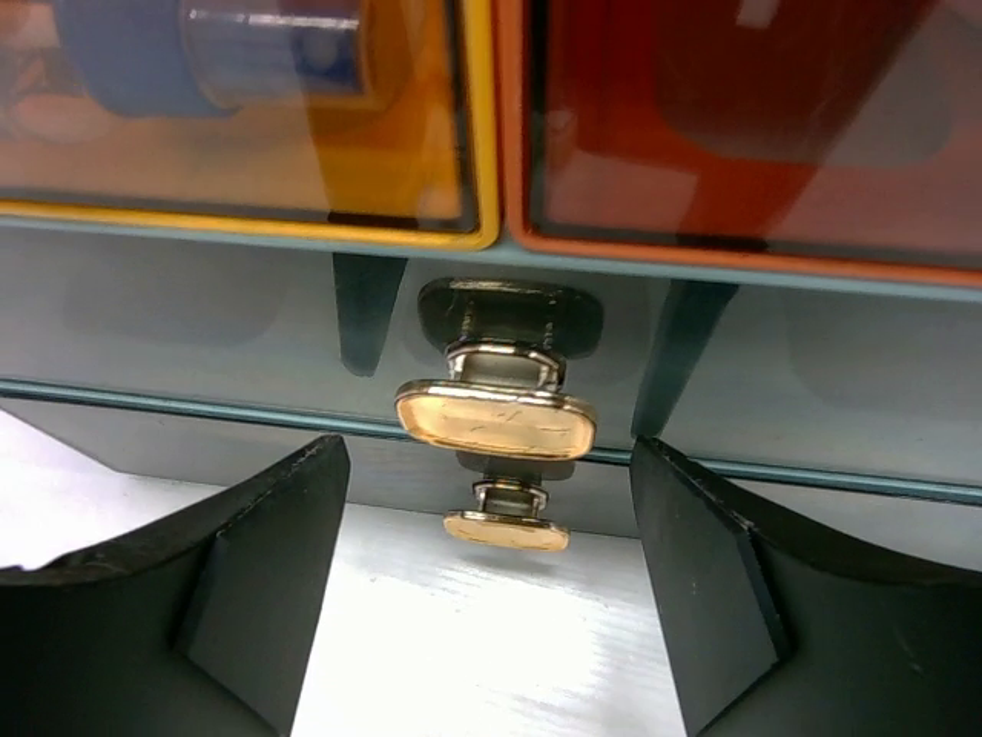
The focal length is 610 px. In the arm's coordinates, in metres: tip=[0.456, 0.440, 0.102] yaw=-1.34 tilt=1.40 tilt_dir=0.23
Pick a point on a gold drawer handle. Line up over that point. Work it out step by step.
Gold drawer handle: pixel (494, 419)
Where the gripper would land: (485, 450)
Gap right in the image ≈ 0.003 m
Gap up in the image ≈ -0.008 m, after correcting for the viewing angle (in raw pixels, the point is above the landing spot)
Image right, in the arm's axes = (cos(yaw), sin(yaw)) = (cos(-1.34), sin(-1.34)) = (0.229, -0.973)
Image up, in the arm's axes = (-sin(yaw), cos(yaw)) = (0.973, 0.229)
Move = gap right × image right + gap up × image up = 0.003 × (0.229, -0.973) + (-0.008) × (0.973, 0.229) = (-0.007, -0.005) m
Goal = tip + move = (0.456, 0.440) + (-0.007, -0.005) = (0.449, 0.435) m
Length of the move = √((-0.007)² + (-0.005)²) = 0.009 m
Lined up before moving (within 0.02 m)? 0.009 < 0.02, so yes
